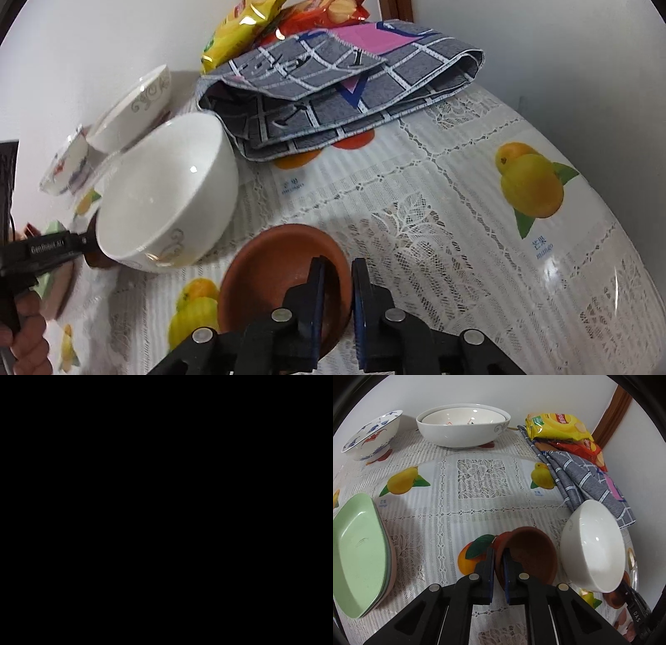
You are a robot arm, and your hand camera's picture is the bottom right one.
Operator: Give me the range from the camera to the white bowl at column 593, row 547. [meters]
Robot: It's roughly 0.158 m from the lens.
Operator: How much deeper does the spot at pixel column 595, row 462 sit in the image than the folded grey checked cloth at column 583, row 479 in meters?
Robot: 0.098 m.
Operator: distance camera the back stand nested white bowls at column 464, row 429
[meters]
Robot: I'd say 0.153 m.
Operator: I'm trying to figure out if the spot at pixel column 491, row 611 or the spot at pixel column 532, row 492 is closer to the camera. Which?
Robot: The spot at pixel column 491, row 611 is closest.
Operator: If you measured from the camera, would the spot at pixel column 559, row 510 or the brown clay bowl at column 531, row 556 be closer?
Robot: Looks like the brown clay bowl at column 531, row 556.
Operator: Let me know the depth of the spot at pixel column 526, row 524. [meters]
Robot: 0.169 m from the camera.
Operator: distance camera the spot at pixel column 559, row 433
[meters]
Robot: The depth is 0.240 m.
